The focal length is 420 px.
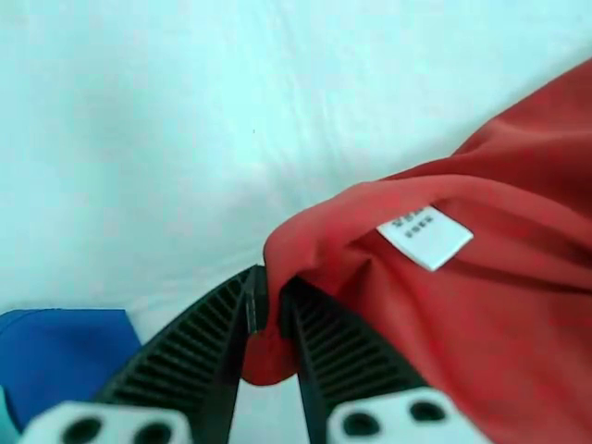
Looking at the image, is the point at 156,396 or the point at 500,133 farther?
the point at 500,133

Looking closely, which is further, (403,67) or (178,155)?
(178,155)

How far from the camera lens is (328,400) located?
0.080m

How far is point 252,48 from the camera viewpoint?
16.1cm

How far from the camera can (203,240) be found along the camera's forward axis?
176 millimetres

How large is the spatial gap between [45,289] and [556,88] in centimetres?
22.8

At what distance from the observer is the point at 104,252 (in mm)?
191

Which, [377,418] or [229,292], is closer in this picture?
[377,418]

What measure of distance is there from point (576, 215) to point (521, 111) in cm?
3.7

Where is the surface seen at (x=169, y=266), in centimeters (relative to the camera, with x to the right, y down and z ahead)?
(-5.5, 1.9, 18.2)

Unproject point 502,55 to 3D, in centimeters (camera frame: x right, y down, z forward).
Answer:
(6.7, -5.4, 13.6)

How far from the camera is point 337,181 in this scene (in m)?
0.156

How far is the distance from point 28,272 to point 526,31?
233 mm

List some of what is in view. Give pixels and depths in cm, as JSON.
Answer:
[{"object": "white label", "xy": [425, 236], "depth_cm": 13.6}]

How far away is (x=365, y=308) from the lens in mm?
142

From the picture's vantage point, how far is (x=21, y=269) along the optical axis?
207mm

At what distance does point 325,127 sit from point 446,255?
6.3cm

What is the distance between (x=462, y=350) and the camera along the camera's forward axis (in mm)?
142
